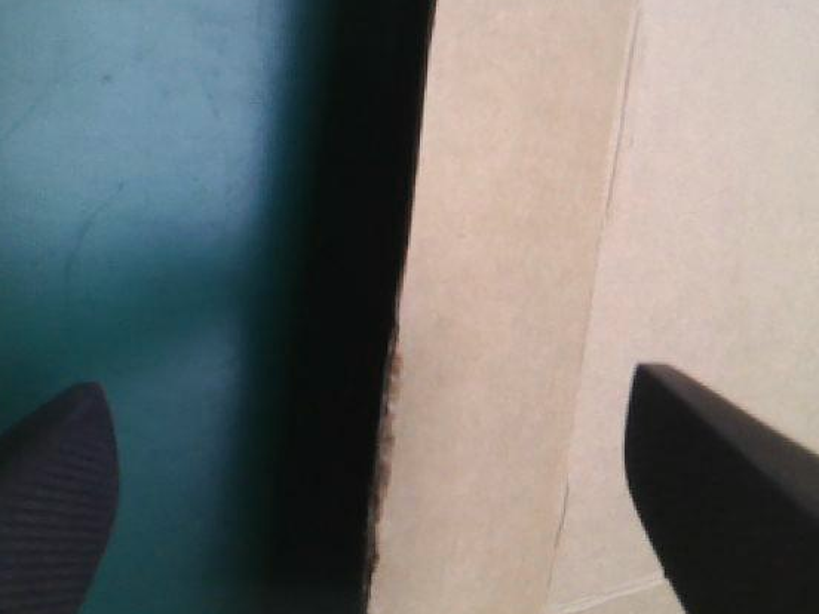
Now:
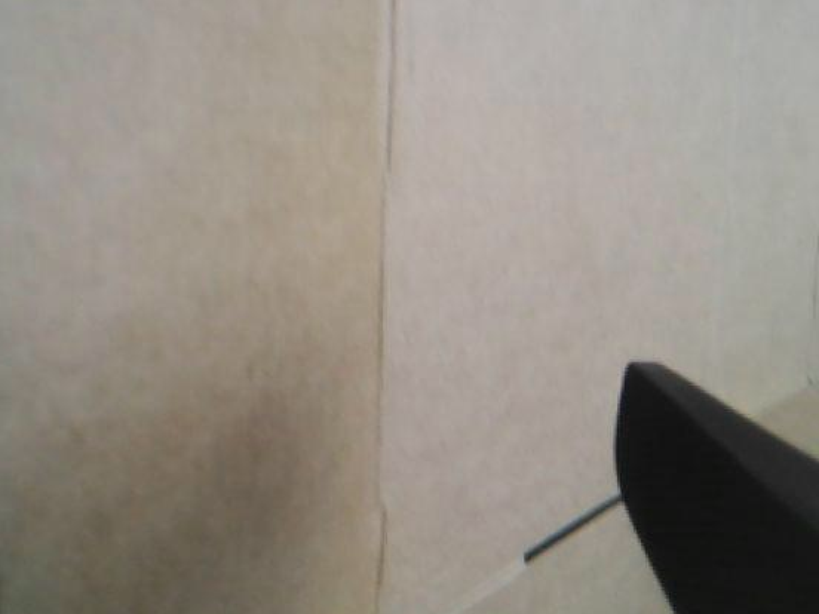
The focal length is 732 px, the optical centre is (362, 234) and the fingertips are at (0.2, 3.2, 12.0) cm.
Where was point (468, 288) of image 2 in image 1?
[650, 322]
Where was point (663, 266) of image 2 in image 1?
[806, 348]
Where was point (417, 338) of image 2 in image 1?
[608, 354]
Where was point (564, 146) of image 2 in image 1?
[731, 226]
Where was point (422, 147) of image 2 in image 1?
[627, 206]
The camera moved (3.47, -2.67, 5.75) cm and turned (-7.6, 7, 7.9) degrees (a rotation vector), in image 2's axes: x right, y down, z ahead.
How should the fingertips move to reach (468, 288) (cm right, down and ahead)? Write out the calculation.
Match in image 1: (650, 322)
Lens distortion: small
Without the rotation = (650, 322) rotated by (7.6, -7, -7.9) degrees = (553, 191)
Parallax in y = 191 - 288 = -97 px
Pixels from centre = 191 - 234 = -43 px
Depth = (focal length * move down - pixels from centre * move ahead) / parallax = (732 * (-2.67) - (-43) * 5.75) / (-97) = (-1954.44 - (-247.25)) / (-97) = -1707.19 / (-97) = 17.6 cm
Right of the camera = (x - centre x) * depth / focal length = (468 - 362) * 17.6 / 732 = 2.5 cm
Down from the camera = (y - centre y) * depth / focal length = (288 - 234) * 17.6 / 732 = 1.3 cm
Offset = (right, down, depth) - fingertips = (2.5, 1.3, 17.6) - (0.2, 3.2, 12.0) = (2.3, -1.9, 5.6) cm
Would closing now pinch that exact spot? no
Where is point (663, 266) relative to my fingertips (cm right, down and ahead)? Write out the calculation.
Match in image 1: (806, 348)
Lens distortion: small
Without the rotation = (806, 348) rotated by (7.6, -7, -7.9) degrees = (693, 194)
Parallax in y = 194 - 266 = -72 px
Pixels from centre = 194 - 234 = -40 px
Depth = (focal length * move down - pixels from centre * move ahead) / parallax = (732 * (-2.67) - (-40) * 5.75) / (-72) = (-1954.44 - (-230)) / (-72) = -1724.44 / (-72) = 24.0 cm
Right of the camera = (x - centre x) * depth / focal length = (663 - 362) * 24.0 / 732 = 9.9 cm
Down from the camera = (y - centre y) * depth / focal length = (266 - 234) * 24.0 / 732 = 1.0 cm
Offset = (right, down, depth) - fingertips = (9.9, 1.0, 24.0) - (0.2, 3.2, 12.0) = (9.7, -2.2, 12.0) cm
Would closing now pinch that exact spot? no
